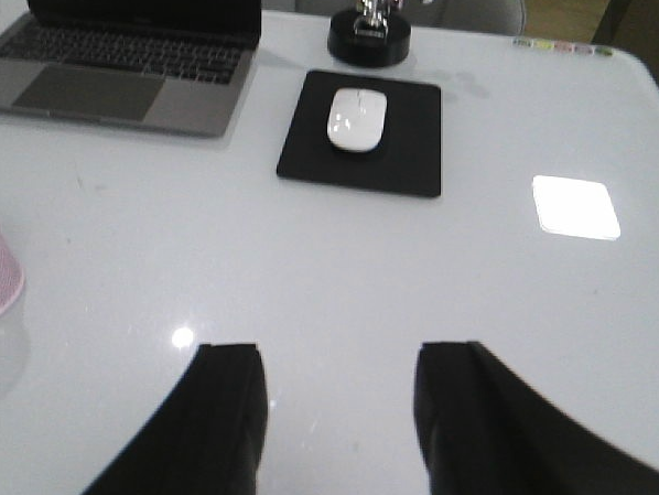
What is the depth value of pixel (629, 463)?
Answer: 7.2 centimeters.
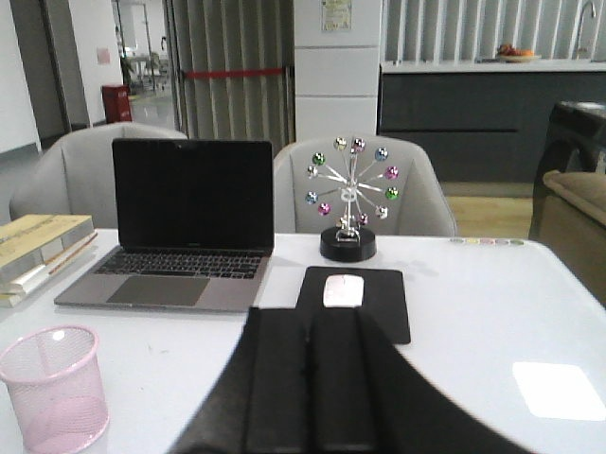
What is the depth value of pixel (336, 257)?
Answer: 83.8 centimeters.
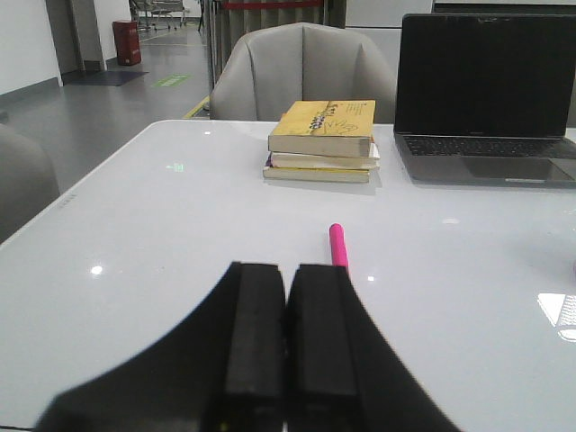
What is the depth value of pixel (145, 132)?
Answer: 83.9 centimeters.
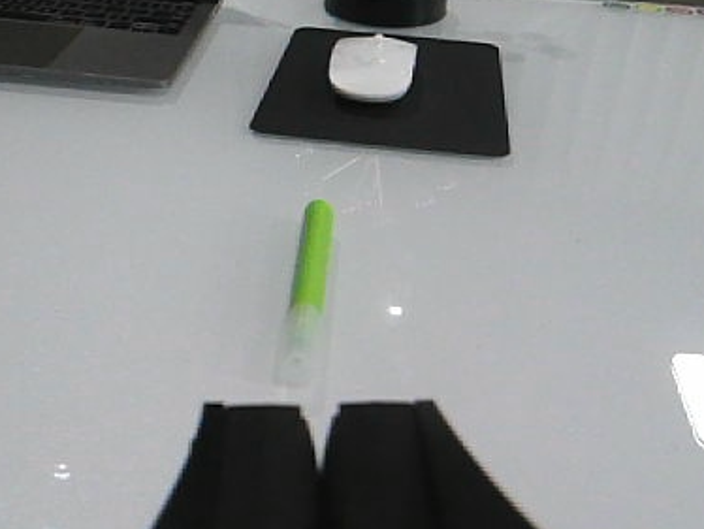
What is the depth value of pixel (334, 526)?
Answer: 9.4 centimeters.
